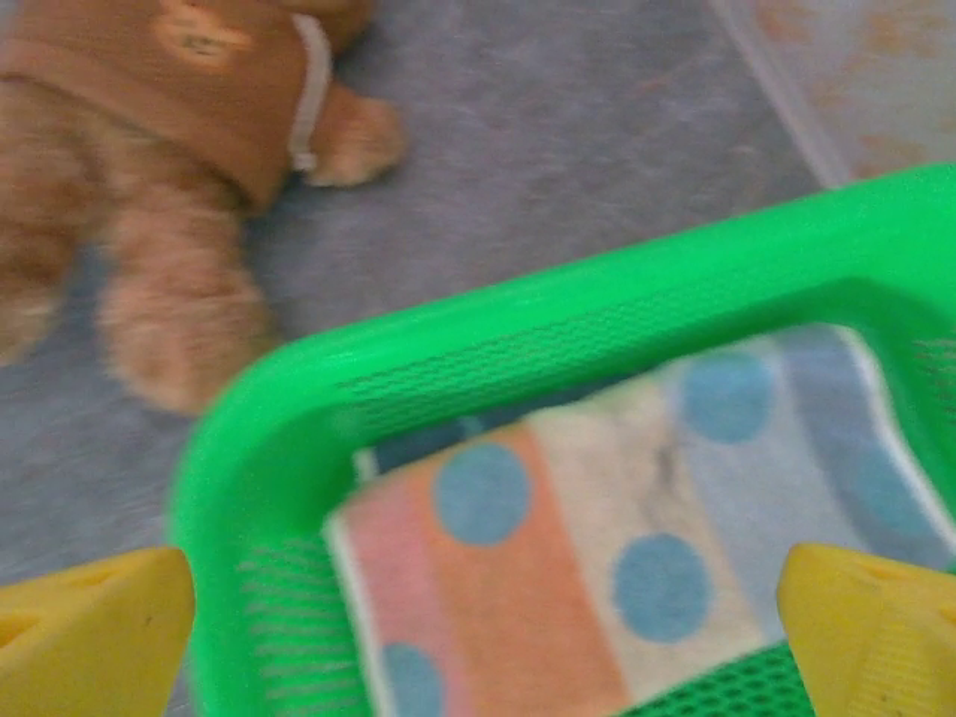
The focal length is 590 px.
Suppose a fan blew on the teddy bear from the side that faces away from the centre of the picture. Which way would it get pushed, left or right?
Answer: right
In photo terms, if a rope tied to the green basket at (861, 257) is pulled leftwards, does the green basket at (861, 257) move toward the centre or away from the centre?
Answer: toward the centre
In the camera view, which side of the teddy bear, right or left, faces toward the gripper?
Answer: right
